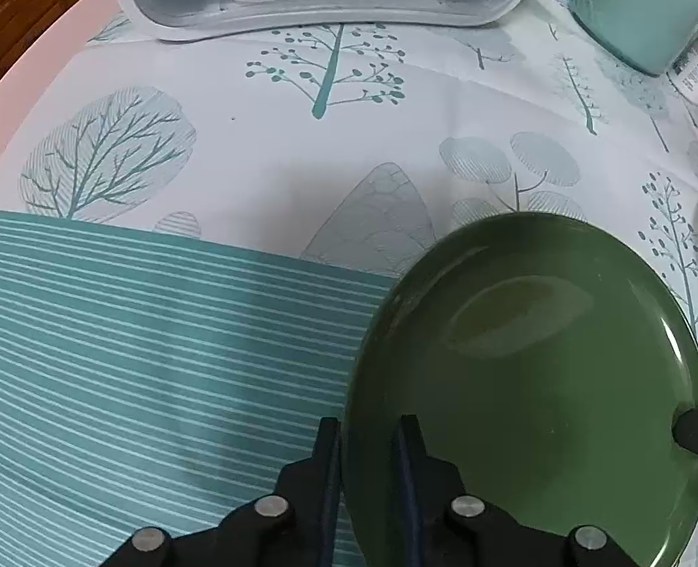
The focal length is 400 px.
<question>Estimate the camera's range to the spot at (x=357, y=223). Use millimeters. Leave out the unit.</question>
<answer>147</answer>
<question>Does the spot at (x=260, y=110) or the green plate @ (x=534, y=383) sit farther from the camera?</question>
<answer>spot at (x=260, y=110)</answer>
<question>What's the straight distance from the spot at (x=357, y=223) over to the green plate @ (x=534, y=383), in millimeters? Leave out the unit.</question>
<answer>86</answer>
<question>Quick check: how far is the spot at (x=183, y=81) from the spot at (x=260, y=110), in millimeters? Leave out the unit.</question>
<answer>49</answer>
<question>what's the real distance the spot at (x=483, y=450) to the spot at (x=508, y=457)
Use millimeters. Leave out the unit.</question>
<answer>10</answer>
